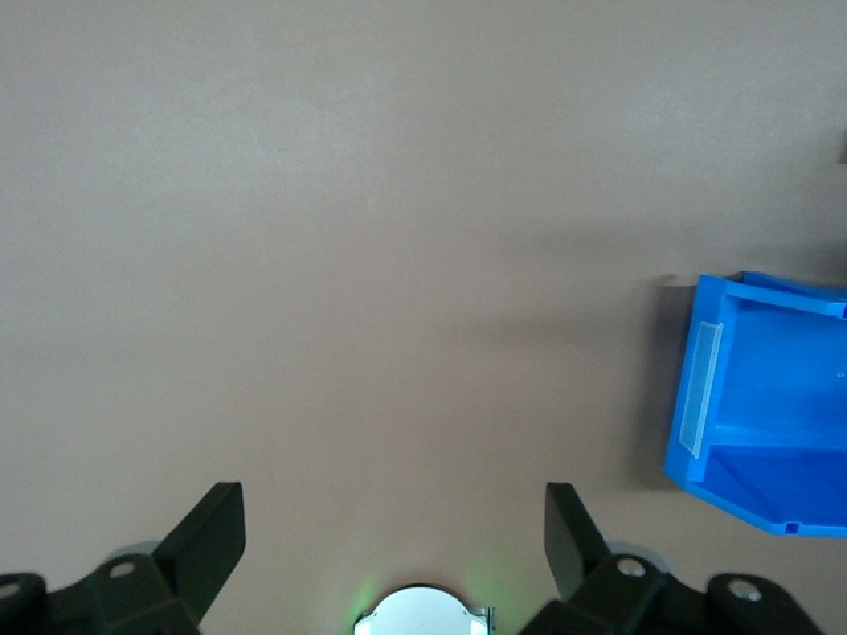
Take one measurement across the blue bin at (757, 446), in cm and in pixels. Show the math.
True size ≈ 27.2 cm
Edges: (756, 273), (756, 525)
Size in pixels = 525 - 273 = 252 px
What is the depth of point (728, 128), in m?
0.544
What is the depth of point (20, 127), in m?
0.564
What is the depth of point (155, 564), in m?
0.109
